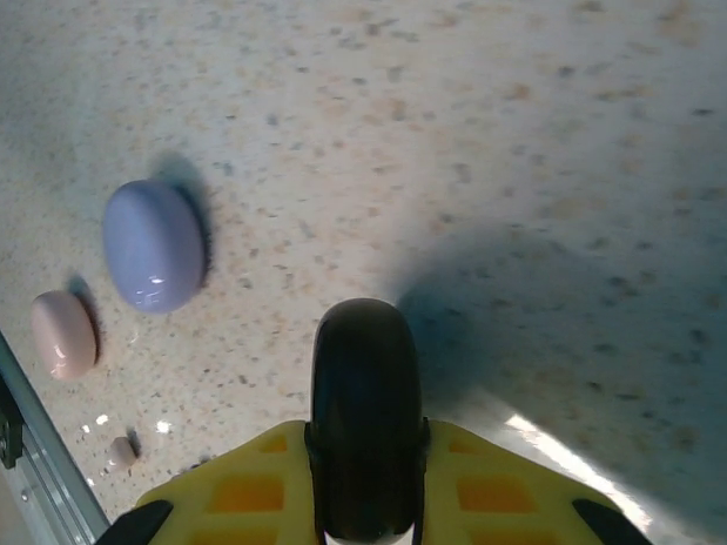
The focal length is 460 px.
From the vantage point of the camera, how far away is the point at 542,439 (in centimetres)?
9.9

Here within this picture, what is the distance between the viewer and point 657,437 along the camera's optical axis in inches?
3.34

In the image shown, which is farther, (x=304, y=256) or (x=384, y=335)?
(x=304, y=256)

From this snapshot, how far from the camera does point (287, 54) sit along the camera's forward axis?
5.02 inches

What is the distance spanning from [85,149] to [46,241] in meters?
0.087

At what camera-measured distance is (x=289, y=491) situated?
6.8 centimetres

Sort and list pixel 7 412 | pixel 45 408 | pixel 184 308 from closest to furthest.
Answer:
pixel 184 308 → pixel 45 408 → pixel 7 412

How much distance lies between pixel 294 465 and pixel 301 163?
0.085 meters

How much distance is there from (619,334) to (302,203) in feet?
0.284

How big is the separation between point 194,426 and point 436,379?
0.415 feet

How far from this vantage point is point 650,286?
8.2 centimetres

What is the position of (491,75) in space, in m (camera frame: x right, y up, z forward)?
(0.026, 0.040, 0.094)

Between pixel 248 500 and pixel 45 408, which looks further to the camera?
pixel 45 408

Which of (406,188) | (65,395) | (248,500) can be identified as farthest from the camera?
(65,395)

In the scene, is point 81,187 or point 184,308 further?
point 81,187

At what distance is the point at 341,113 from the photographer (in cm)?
11.9

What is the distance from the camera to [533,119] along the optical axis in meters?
0.090

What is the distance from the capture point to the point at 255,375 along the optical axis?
16.0 centimetres

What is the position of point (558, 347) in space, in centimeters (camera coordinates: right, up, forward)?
(4.0, -1.5, 9.4)

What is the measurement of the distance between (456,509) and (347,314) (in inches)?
1.48

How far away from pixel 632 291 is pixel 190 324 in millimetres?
155

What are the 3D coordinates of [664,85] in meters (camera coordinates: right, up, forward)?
(0.050, 0.031, 0.076)

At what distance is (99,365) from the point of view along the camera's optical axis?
24.9cm
